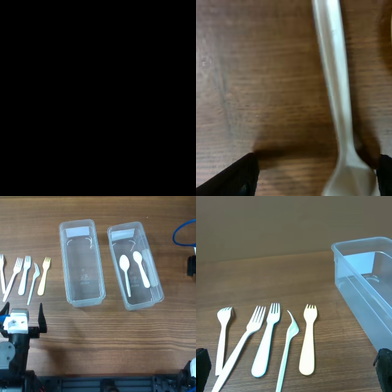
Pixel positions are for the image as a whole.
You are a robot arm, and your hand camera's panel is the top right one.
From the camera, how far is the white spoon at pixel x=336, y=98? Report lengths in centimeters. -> 8.4 cm
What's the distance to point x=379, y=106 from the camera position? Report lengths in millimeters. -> 86 mm
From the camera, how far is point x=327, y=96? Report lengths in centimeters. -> 8.7 cm
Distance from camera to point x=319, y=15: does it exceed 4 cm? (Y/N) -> Y
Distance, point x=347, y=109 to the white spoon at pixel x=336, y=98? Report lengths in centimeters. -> 0.8 cm
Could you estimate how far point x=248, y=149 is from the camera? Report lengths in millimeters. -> 100 mm
